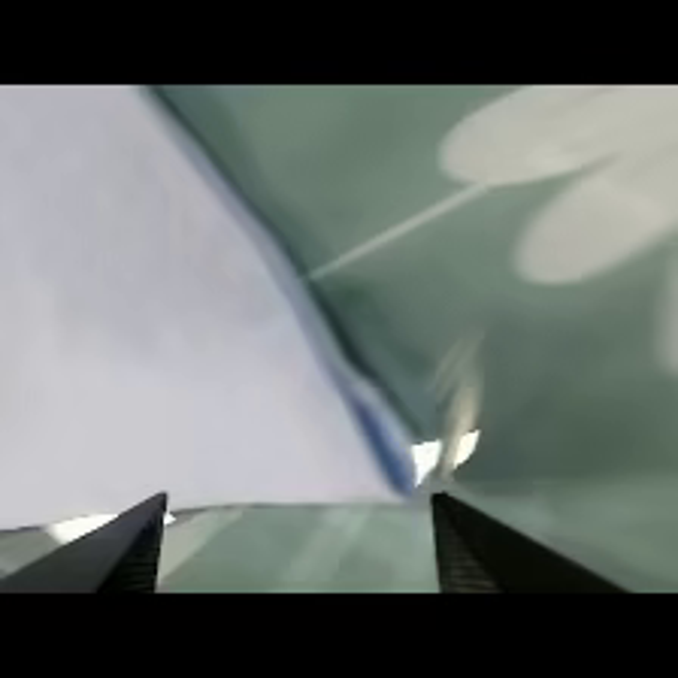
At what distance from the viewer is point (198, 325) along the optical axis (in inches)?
7.25

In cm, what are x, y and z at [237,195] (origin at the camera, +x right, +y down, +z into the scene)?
(-1.2, -4.0, 15.2)

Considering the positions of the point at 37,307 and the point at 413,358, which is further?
the point at 37,307

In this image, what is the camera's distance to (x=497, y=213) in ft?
0.40

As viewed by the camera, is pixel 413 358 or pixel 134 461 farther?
pixel 134 461

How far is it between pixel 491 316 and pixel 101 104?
0.10 m

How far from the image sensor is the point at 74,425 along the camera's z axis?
0.26 metres

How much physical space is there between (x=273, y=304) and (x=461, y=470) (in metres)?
0.06

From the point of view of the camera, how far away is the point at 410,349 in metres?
0.15

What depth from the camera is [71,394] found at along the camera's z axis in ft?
0.80

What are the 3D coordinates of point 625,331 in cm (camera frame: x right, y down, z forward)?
(5.9, -0.8, 12.5)

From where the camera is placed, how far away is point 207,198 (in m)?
0.16

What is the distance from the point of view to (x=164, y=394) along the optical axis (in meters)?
0.21

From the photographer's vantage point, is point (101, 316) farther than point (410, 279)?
Yes

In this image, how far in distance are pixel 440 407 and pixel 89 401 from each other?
131mm

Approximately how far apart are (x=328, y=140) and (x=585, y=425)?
0.252 feet

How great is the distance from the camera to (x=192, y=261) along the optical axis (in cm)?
17.0

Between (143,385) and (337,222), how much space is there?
0.10m

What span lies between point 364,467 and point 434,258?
0.07 meters

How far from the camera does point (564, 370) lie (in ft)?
0.45

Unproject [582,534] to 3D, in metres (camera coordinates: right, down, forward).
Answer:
(0.067, 0.036, 0.161)
